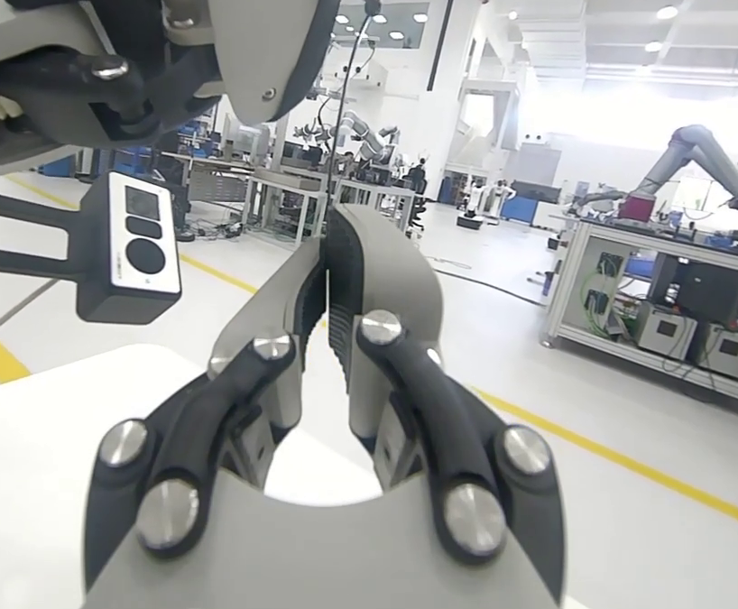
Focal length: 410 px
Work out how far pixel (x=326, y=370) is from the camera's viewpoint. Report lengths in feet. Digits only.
6.9
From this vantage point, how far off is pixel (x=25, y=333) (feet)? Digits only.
5.6
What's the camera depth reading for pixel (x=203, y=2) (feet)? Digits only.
0.3
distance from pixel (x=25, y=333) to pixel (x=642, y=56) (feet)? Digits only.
28.0
